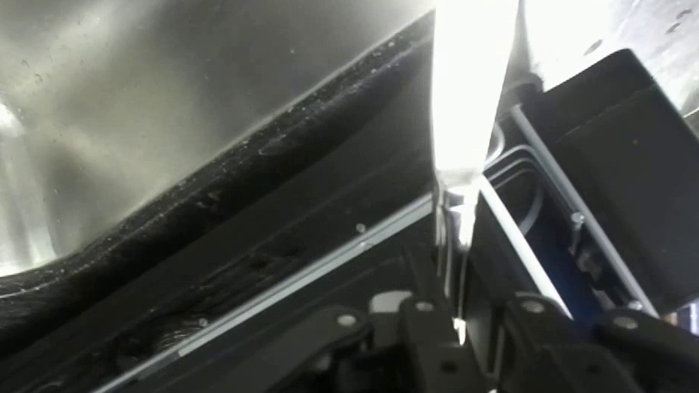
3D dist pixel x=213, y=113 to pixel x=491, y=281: 8.3 inches
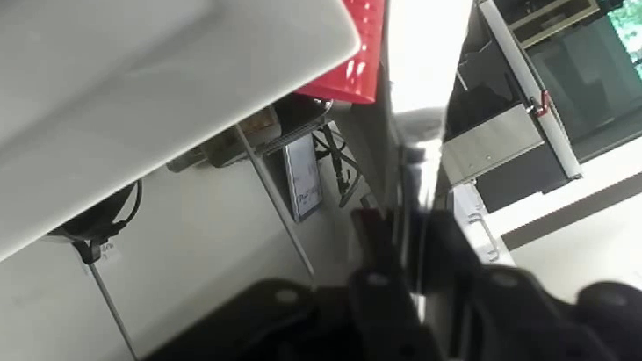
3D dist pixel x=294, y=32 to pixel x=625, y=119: 203.7 inches
